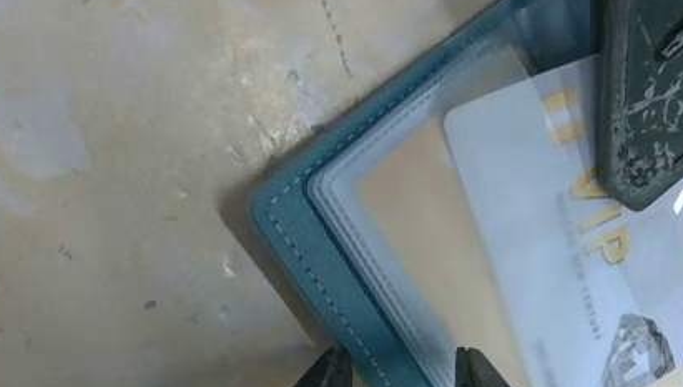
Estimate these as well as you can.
[INFO] measured depth of the point at (525, 211): 16 cm.
[INFO] straight-line distance the point at (604, 44) to the point at (220, 70): 7 cm.
[INFO] less depth (the point at (604, 44) vs the point at (570, 130)): The point at (604, 44).
[INFO] less depth (the point at (574, 95) vs the point at (102, 137)): The point at (102, 137).
[INFO] distance camera to the point at (113, 12): 13 cm.
[INFO] sensor-to-point at (220, 70) distance: 14 cm.
